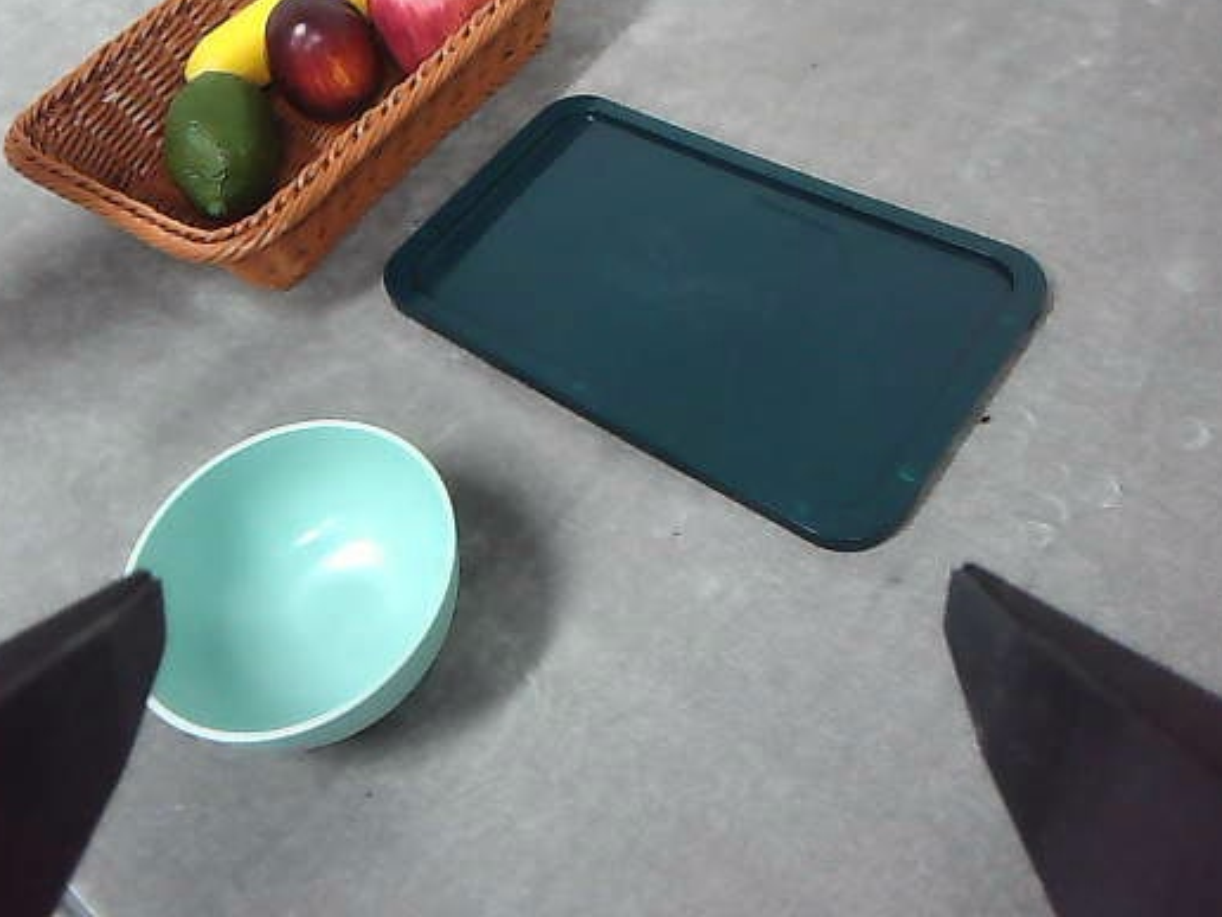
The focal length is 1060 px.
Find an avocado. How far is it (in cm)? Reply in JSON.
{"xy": [221, 136], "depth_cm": 50.7}
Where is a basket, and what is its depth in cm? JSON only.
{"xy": [86, 140], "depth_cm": 56.7}
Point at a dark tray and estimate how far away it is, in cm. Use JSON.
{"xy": [785, 335], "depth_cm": 45.4}
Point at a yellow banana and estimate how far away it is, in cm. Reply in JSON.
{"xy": [233, 46], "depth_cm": 57.6}
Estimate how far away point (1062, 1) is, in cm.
55.9
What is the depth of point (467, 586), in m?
0.412
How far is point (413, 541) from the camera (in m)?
0.407
